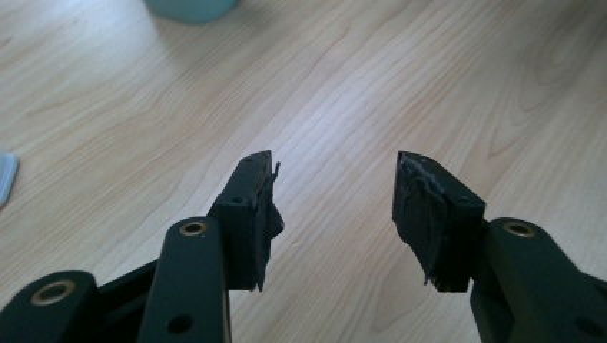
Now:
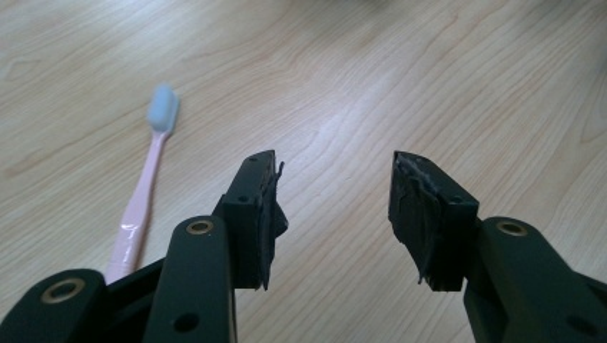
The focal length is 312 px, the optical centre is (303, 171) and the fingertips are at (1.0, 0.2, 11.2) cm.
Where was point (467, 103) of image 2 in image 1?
[358, 125]
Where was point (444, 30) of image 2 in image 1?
[334, 45]
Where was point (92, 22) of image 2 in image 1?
out of view
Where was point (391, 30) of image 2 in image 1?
[273, 52]
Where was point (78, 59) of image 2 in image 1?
out of view
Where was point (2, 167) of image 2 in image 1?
out of view
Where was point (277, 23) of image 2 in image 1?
[141, 60]
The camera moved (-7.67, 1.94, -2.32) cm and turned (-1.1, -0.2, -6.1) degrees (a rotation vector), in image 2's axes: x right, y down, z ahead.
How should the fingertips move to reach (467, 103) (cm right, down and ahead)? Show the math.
In image 1: (358, 125)
Lens distortion: small
Corrected for the turn = (358, 125) rotated by (1.1, 0.2, 6.1) degrees = (364, 125)
Shift in x = 364 - 467 = -103 px
Pixels from centre = 364 - 303 = 61 px
Depth = (focal length * move right - pixels from centre * move ahead) / shift = (312 * (-7.67) - 61 * (-2.32)) / (-103) = (-2393.04 - (-141.52)) / (-103) = -2251.52 / (-103) = 21.9 cm
Right of the camera = (x - centre x) * depth / focal length = (467 - 303) * 21.9 / 312 = 11.5 cm
Down from the camera = (y - centre y) * depth / focal length = (103 - 171) * 21.9 / 312 = -4.8 cm
From the fingertips = (right, down, depth) - fingertips = (11.5, -4.8, 21.9) - (1.0, 0.2, 11.2) = (10.5, -5.0, 10.7) cm
Is that point where the fingertips would close? no
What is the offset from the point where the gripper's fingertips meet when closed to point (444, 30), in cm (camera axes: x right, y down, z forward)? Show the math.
In image 1: (334, 45)
Lens distortion: small
Corrected for the turn = (334, 45) rotated by (1.1, 0.2, 6.1) degrees = (349, 42)
Shift in x = 349 - 444 = -95 px
Pixels from centre = 349 - 303 = 46 px
Depth = (focal length * move right - pixels from centre * move ahead) / shift = (312 * (-7.67) - 46 * (-2.32)) / (-95) = (-2393.04 - (-106.72)) / (-95) = -2286.32 / (-95) = 24.1 cm
Right of the camera ~ 10.9 cm
Down from the camera ~ -11.0 cm
From the fingertips = (right, down, depth) - fingertips = (10.9, -11.0, 24.1) - (1.0, 0.2, 11.2) = (9.9, -11.2, 12.9) cm
Is that point where the fingertips would close? no
